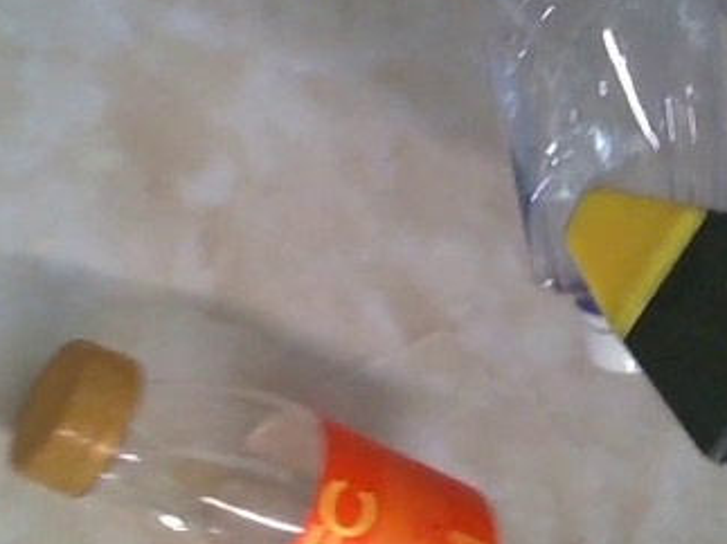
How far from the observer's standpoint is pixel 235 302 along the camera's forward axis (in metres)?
0.309

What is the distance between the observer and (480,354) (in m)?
0.387

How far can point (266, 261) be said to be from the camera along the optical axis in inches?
12.60

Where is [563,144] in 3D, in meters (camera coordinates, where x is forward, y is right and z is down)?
(0.226, 0.051, -0.032)

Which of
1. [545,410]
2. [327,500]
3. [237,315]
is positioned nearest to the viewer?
[327,500]

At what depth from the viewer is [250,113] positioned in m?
0.324

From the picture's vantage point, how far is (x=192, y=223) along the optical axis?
0.992ft

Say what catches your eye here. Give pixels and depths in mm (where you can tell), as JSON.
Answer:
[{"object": "orange-label bottle", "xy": [295, 515], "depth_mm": 249}, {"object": "clear crushed bottle", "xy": [611, 77]}]

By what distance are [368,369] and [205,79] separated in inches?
4.86

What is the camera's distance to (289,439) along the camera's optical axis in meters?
0.260

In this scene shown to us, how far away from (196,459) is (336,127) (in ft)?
0.498

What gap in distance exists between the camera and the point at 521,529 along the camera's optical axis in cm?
38.9

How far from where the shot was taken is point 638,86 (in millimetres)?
219

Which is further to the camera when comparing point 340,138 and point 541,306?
point 541,306

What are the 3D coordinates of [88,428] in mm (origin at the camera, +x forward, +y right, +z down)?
(227, -70, 40)

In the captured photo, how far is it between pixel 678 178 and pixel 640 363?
5.4 centimetres

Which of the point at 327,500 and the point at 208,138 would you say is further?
the point at 208,138

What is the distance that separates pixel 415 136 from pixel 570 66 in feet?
0.529
